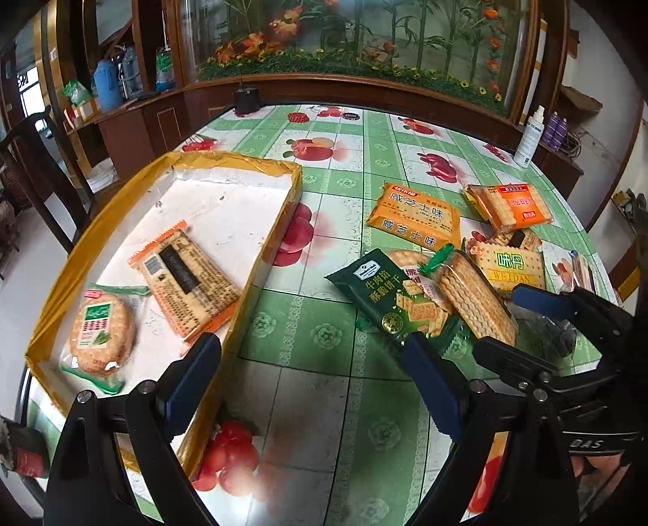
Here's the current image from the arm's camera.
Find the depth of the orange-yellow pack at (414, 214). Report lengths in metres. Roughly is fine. The camera sees the orange-yellow pack at (414, 214) at a depth of 0.23 metres.
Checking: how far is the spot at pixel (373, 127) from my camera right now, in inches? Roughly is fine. The spot at pixel (373, 127) lies at roughly 17 inches from the camera.
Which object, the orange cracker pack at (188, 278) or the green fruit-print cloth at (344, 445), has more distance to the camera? From the camera's viewpoint, the farther of the orange cracker pack at (188, 278) and the green fruit-print cloth at (344, 445) is the orange cracker pack.
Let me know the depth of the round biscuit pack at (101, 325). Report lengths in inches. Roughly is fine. In this image, the depth of the round biscuit pack at (101, 325) is roughly 6 inches.
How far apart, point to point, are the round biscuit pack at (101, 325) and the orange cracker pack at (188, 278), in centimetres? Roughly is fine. The actual distance between the round biscuit pack at (101, 325) and the orange cracker pack at (188, 278) is close to 9 centimetres.
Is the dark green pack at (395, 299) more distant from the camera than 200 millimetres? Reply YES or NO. NO
